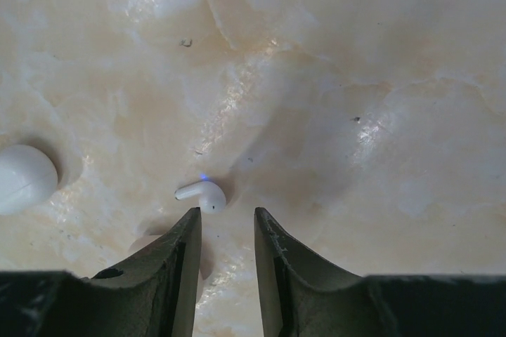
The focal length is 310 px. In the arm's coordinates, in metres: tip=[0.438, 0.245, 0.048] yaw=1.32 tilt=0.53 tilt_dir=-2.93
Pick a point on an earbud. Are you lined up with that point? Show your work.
Earbud: at (204, 189)
Spot straight below the gripper: (240, 190)
Error right in the image ≈ -0.020 m
Error up in the image ≈ 0.000 m
Image right, in the arm's axes = (cos(yaw), sin(yaw)) = (cos(1.32), sin(1.32)) = (0.248, 0.969)
Image up, in the arm's axes = (-sin(yaw), cos(yaw)) = (-0.969, 0.248)
Move = error right × image right + error up × image up = -0.020 × (0.248, 0.969) + 0.000 × (-0.969, 0.248) = (-0.005, -0.019) m
Goal = tip + move = (0.438, 0.245) + (-0.005, -0.019) = (0.433, 0.226) m
Distance to move = √((-0.005)² + (-0.019)²) = 0.01965 m
Lined up (within 0.02 m)? 0.01965 < 0.02, so yes
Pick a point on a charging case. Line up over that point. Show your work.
Charging case: at (13, 182)
Spot straight below the gripper: (240, 190)
Error right in the image ≈ -0.138 m
Error up in the image ≈ -0.003 m
Image right, in the arm's axes = (cos(yaw), sin(yaw)) = (cos(1.32), sin(1.32)) = (0.248, 0.969)
Image up, in the arm's axes = (-sin(yaw), cos(yaw)) = (-0.969, 0.248)
Move = error right × image right + error up × image up = -0.138 × (0.248, 0.969) + (-0.003) × (-0.969, 0.248) = (-0.031, -0.134) m
Goal = tip + move = (0.438, 0.245) + (-0.031, -0.134) = (0.407, 0.111) m
Distance to move = √((-0.031)² + (-0.134)²) = 0.138 m
Lined up before the move (within 0.02 m)? 0.138 ≥ 0.02, so no
